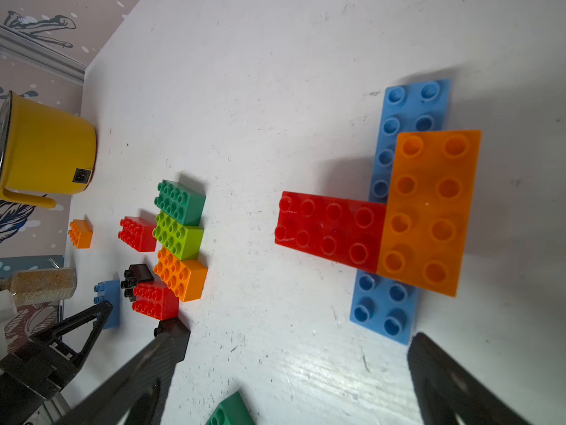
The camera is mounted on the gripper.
The estimated depth of the red plate @ (325, 232) from the camera is 13.1 centimeters.
The range from the camera to the orange plate @ (428, 210) is 9.8 centimeters.
Relative to the camera, the point at (113, 111) sits at a depth of 47.3 centimeters.
Measured from the camera, the point at (241, 14) is 25.5 centimeters away.
From the look of it, the point at (293, 258) is 18.7 centimeters from the camera.
In this image, the depth of the point at (293, 215) is roughly 14.4 centimeters.
Relative to the camera, the point at (345, 213) sits at a depth of 12.4 centimeters.
